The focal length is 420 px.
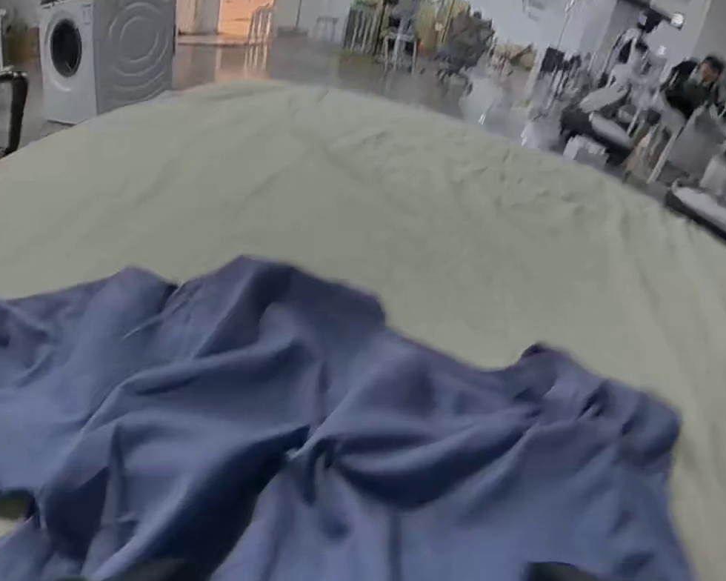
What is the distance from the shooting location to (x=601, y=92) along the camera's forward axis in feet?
10.431

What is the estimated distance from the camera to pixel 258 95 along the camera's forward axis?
2.946 feet

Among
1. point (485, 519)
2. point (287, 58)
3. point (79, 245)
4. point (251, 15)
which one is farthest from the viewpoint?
point (251, 15)

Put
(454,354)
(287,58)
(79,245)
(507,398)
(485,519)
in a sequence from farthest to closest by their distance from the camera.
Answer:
(287,58) > (79,245) > (454,354) > (507,398) > (485,519)

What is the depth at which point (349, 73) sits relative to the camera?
14.304 feet

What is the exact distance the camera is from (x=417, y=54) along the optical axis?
5.147m

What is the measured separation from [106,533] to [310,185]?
0.441 m

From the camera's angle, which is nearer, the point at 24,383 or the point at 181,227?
the point at 24,383

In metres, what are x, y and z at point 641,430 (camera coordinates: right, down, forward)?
(0.204, 0.093, 0.252)

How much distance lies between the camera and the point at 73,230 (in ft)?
1.232

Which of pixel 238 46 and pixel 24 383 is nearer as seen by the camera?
pixel 24 383

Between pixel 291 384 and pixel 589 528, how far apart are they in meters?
0.200

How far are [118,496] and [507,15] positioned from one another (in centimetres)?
686.5

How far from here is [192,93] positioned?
0.879m

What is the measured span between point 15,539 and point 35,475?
37 mm

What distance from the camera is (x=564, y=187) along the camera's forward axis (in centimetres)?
75.9

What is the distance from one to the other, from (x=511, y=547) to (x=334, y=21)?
7.086 meters

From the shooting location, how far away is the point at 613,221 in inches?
26.84

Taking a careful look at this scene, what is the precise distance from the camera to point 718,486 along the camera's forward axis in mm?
252

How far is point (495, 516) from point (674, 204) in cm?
293.3

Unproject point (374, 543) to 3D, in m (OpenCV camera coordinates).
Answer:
(0.006, 0.122, 0.179)

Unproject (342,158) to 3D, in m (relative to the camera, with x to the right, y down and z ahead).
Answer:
(-0.030, -0.199, 0.617)

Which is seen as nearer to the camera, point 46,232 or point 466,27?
point 46,232
